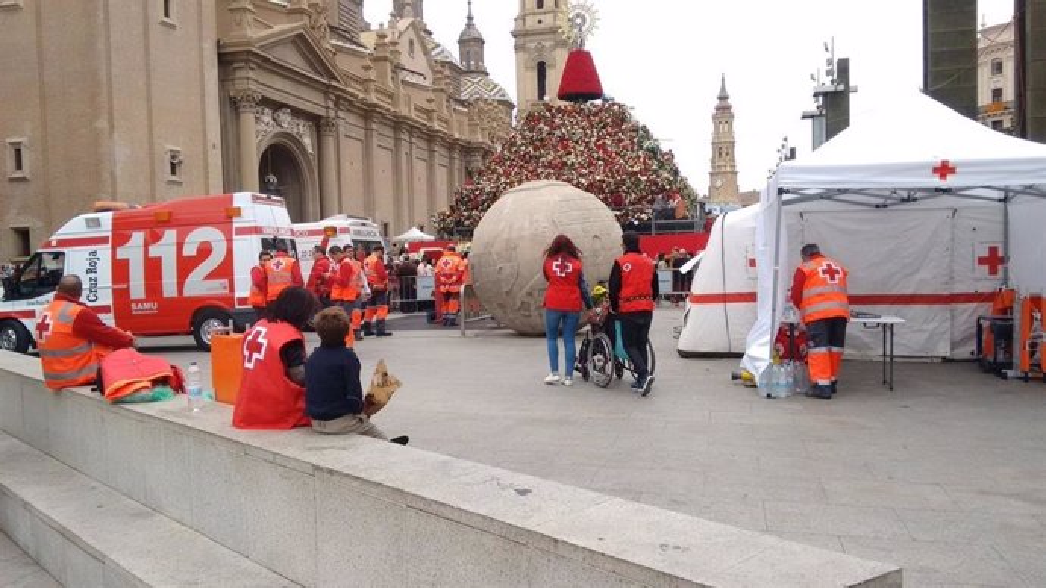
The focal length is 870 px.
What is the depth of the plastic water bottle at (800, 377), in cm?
998.4
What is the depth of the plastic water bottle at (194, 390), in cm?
581.6
